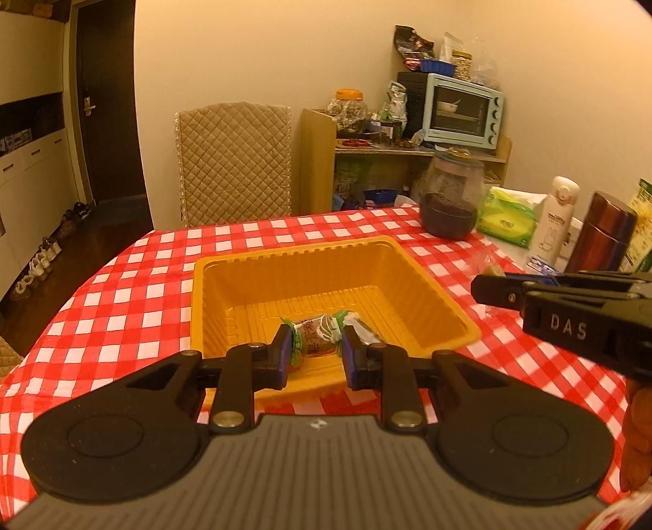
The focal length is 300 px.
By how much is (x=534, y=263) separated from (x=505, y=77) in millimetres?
1172

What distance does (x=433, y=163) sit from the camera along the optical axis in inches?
21.45

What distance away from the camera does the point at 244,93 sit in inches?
44.82

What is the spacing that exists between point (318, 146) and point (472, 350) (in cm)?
95.8

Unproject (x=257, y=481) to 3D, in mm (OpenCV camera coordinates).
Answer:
(-11, 39, 42)

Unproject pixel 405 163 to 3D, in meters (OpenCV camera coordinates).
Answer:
(0.452, -0.489, 1.477)

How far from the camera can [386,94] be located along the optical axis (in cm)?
129.2

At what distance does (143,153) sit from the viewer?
1136 millimetres

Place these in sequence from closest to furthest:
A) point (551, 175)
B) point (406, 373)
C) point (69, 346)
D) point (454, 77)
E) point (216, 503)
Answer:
point (216, 503) < point (406, 373) < point (69, 346) < point (551, 175) < point (454, 77)

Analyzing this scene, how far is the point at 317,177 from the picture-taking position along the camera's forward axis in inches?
45.84

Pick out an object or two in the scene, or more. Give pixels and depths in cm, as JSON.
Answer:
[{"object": "orange tray", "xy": [432, 285], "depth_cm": 34.2}, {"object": "green-wrapped snack", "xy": [317, 334], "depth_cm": 15.0}]

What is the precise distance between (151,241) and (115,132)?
262.5 cm

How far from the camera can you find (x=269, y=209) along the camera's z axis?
46.80 inches

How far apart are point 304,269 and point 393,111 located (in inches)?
43.10

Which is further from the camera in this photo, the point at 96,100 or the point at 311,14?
the point at 96,100

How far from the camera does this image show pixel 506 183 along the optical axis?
49.57 inches

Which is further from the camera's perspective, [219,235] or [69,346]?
[219,235]

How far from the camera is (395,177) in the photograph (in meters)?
1.51
